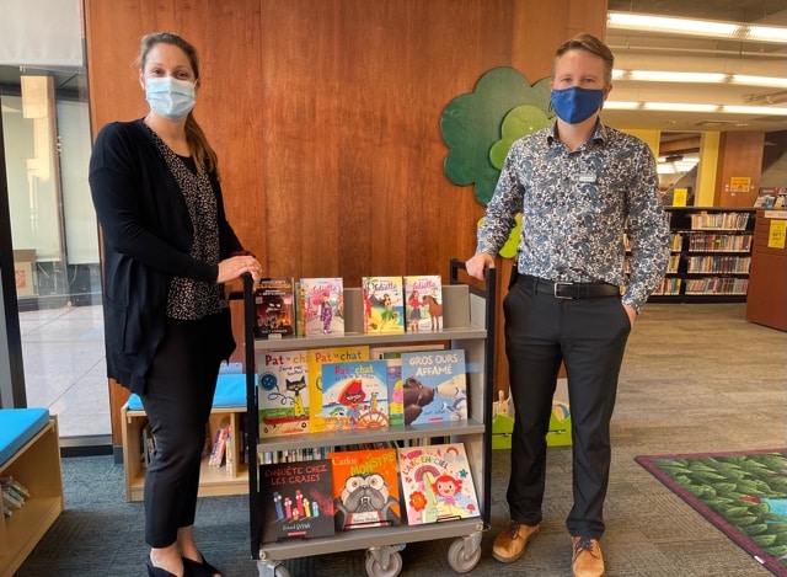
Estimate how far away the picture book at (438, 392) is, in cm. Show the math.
Edges: (434, 350), (434, 422)
Actual size ≈ 27.4 cm
Apparent size = 422 − 350 = 72 px
Focal length ≈ 560 px
Distance from the camera = focal length × actual size / apparent size = 560 × 27.4 / 72 = 213.1 cm
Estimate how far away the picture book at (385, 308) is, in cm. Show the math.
Edges: (383, 276), (383, 333)
Actual size ≈ 20.7 cm
Apparent size = 333 − 276 = 57 px
Distance from the camera = focal length × actual size / apparent size = 560 × 20.7 / 57 = 203.4 cm
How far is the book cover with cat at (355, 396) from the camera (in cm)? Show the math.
Edges: (355, 361), (355, 429)
Actual size ≈ 24.8 cm
Apparent size = 429 − 361 = 68 px
Distance from the camera = focal length × actual size / apparent size = 560 × 24.8 / 68 = 204.2 cm
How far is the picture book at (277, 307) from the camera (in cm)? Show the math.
Edges: (268, 278), (268, 337)
Actual size ≈ 20.4 cm
Apparent size = 337 − 278 = 59 px
Distance from the camera = focal length × actual size / apparent size = 560 × 20.4 / 59 = 193.6 cm
